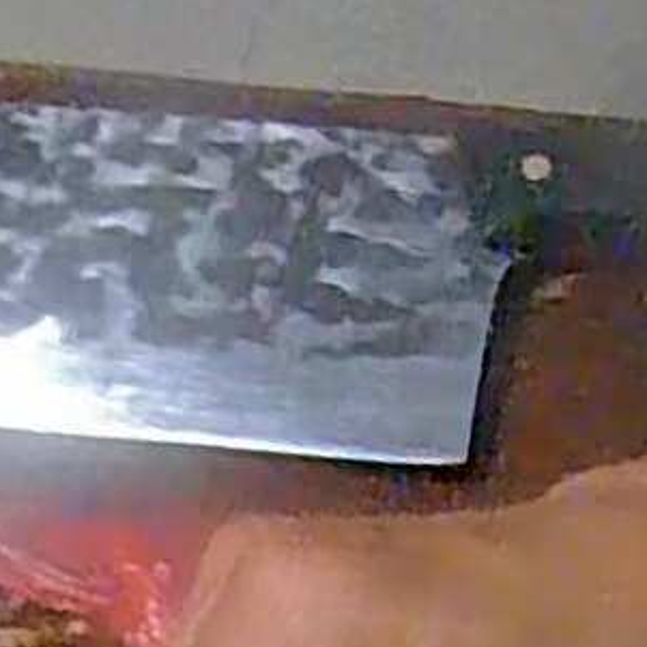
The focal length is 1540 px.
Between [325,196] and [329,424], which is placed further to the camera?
[325,196]

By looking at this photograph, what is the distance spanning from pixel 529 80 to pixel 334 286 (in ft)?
2.523

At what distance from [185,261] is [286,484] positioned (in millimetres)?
62

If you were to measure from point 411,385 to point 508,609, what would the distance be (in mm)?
132

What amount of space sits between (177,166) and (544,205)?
91 mm

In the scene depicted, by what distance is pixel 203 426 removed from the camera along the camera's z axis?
344 millimetres

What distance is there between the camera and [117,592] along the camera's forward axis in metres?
0.298

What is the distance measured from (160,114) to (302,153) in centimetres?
3.8

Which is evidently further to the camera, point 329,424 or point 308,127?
point 308,127

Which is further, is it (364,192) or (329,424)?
(364,192)

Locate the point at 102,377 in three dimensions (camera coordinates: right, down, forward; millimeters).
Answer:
(-51, 12, 355)

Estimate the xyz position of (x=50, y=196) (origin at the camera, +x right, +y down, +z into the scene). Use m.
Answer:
(-0.067, -0.031, 0.383)

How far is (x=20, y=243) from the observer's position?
376 millimetres

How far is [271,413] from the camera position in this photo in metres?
0.343

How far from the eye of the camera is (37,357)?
0.360 m

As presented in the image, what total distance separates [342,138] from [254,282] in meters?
0.046

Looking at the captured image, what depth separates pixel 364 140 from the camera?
1.251 ft

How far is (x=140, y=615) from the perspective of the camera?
0.294 m

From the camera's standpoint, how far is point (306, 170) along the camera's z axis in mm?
380

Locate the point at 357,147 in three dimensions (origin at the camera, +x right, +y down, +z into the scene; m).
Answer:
(0.008, -0.042, 0.381)

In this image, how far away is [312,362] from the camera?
13.70 inches
